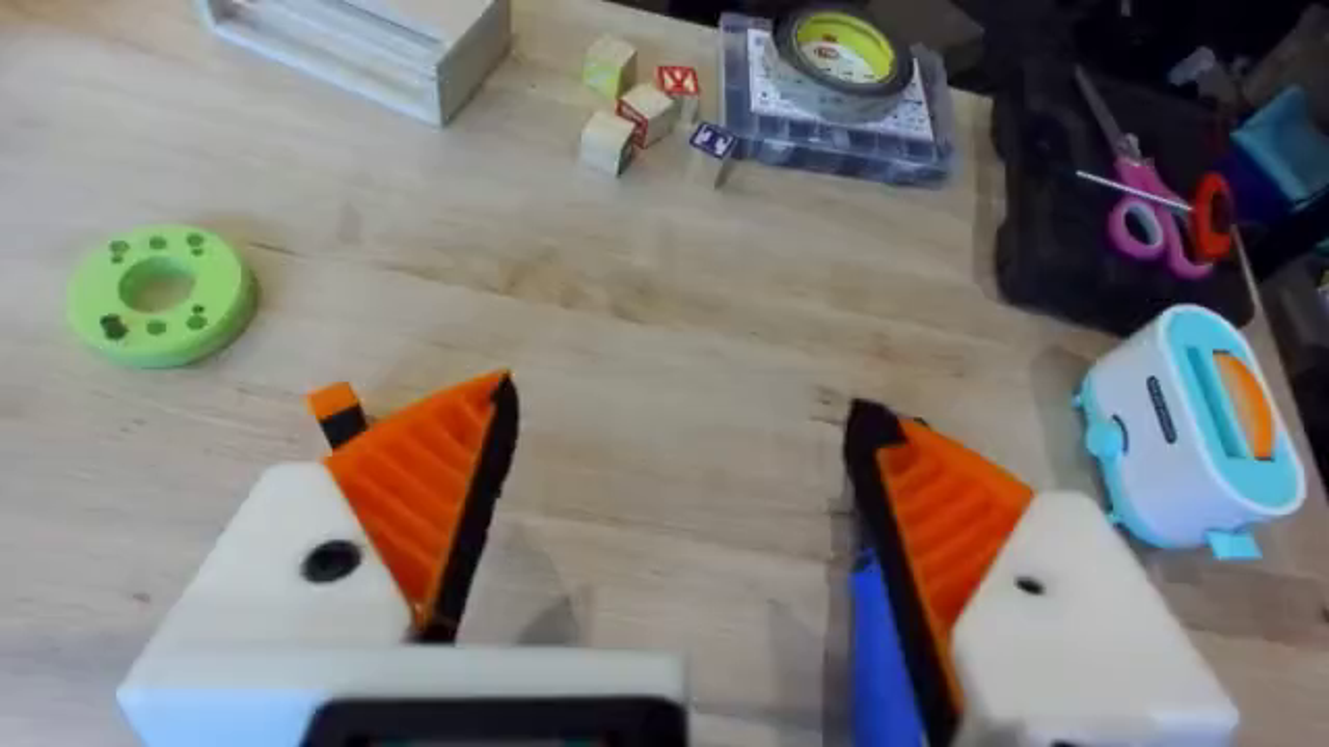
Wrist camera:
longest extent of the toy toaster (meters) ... 0.140
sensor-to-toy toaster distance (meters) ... 0.430
